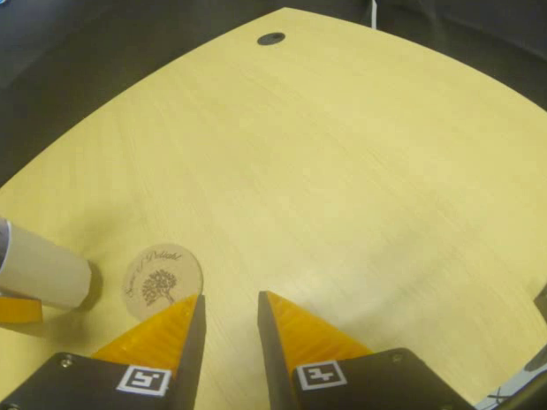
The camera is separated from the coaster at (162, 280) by 25.3 cm.
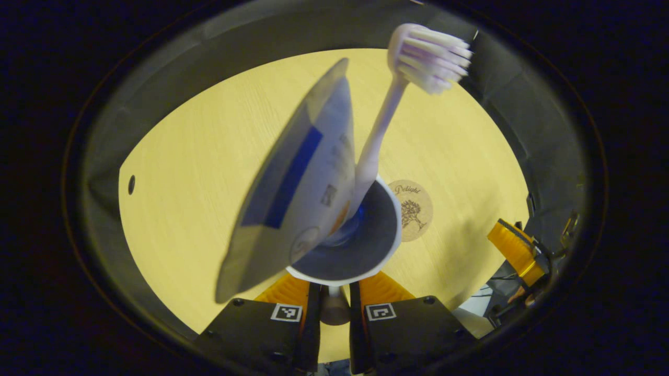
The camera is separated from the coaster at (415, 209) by 21.8 cm.
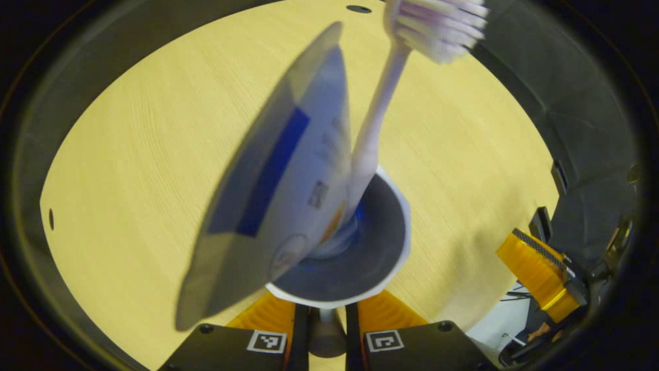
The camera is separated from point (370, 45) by 28.9 cm.
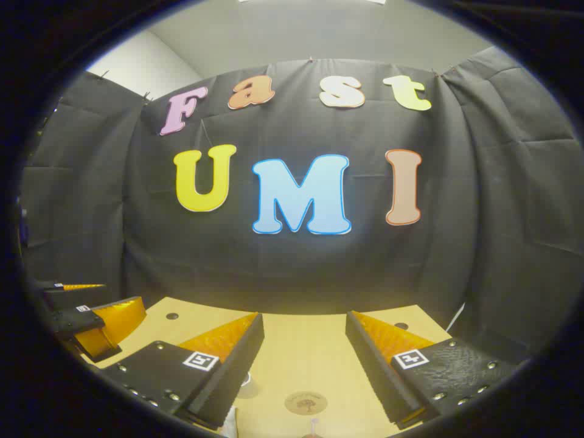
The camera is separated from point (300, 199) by 67.1 cm.
